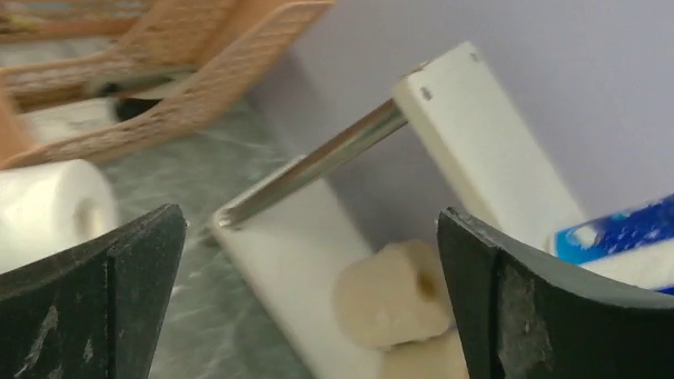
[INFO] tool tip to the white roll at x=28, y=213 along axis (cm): 8.6
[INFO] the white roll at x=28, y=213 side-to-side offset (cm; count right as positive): -21.3
